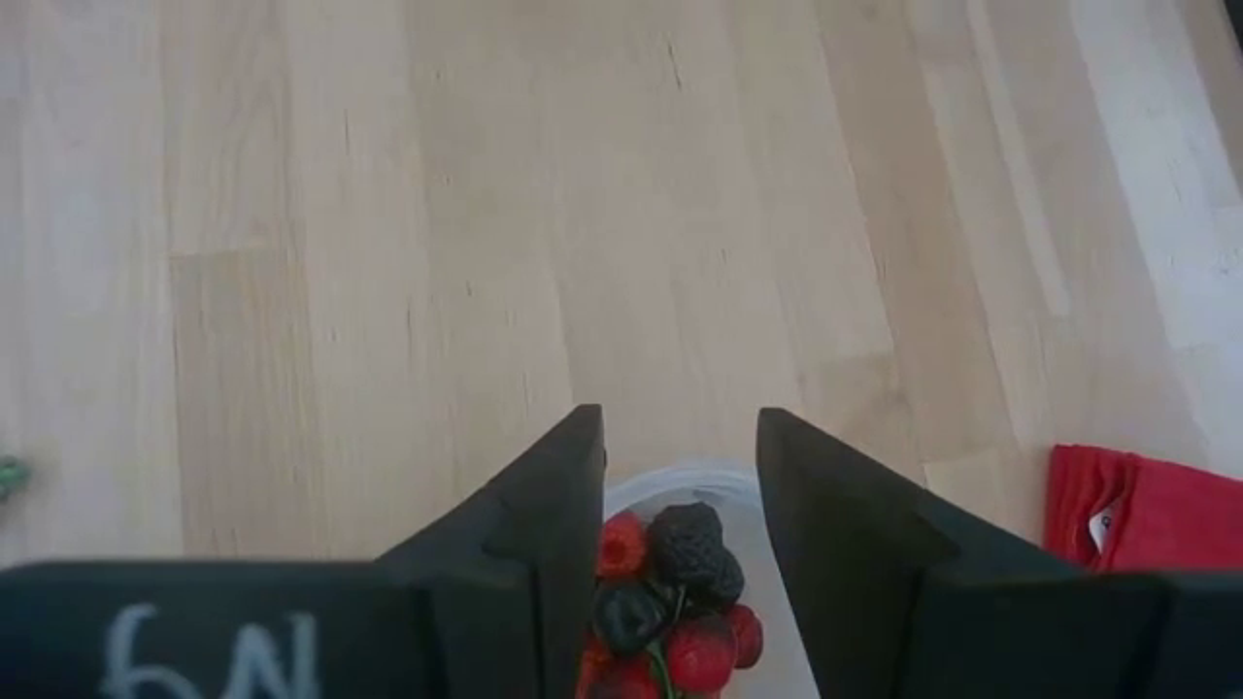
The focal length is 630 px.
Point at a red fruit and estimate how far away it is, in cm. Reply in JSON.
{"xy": [702, 643], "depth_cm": 19.3}
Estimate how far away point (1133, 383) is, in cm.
29.0
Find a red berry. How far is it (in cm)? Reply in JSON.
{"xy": [624, 542], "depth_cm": 20.7}
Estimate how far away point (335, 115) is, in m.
0.254
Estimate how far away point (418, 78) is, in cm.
26.3
